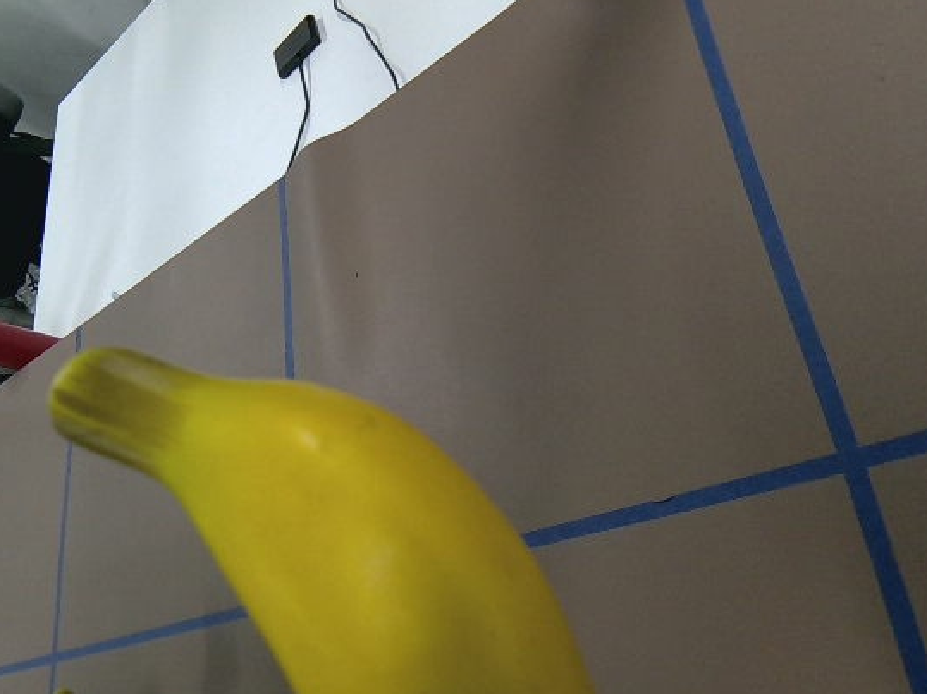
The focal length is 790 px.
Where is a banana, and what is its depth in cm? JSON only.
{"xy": [405, 610], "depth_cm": 9.8}
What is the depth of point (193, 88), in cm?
119.3
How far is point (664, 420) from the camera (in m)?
0.445
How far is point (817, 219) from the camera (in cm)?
41.4
